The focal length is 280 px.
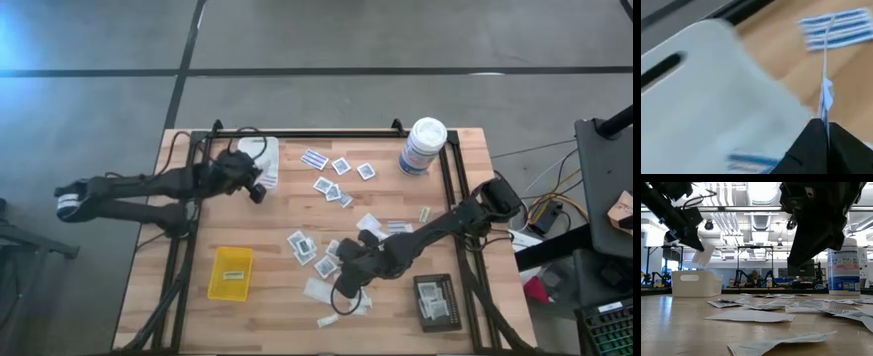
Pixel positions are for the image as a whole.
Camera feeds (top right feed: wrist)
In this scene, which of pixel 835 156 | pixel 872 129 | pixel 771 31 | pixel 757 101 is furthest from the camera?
pixel 771 31

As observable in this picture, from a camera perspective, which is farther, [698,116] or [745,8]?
[745,8]

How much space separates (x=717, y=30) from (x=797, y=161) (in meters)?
0.19

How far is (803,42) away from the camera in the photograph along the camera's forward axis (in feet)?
1.04

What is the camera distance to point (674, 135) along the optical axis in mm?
277

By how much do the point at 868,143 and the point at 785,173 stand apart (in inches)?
8.09

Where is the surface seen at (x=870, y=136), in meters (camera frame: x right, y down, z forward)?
(0.105, 0.046, 0.248)

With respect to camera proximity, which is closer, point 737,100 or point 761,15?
point 737,100

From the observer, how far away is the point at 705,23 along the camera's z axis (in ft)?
0.80

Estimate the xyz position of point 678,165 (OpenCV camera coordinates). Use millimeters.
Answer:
(-67, 69, 262)

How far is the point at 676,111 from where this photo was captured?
0.919 ft

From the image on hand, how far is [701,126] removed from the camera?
277 millimetres

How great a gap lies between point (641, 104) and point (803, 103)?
14.5 cm

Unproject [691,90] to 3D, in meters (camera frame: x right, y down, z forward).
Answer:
(-0.060, 0.003, 0.278)

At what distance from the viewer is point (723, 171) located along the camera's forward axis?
252 mm

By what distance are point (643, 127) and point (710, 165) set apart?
0.232 feet

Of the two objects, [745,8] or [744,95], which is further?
[745,8]

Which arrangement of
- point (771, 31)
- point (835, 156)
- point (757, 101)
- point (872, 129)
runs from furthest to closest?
point (771, 31)
point (757, 101)
point (872, 129)
point (835, 156)

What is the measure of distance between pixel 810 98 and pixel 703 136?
10.9 centimetres

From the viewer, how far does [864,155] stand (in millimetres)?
73

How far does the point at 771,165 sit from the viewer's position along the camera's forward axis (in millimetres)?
248

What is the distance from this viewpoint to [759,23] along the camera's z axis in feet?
1.12

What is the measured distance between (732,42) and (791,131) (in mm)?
96
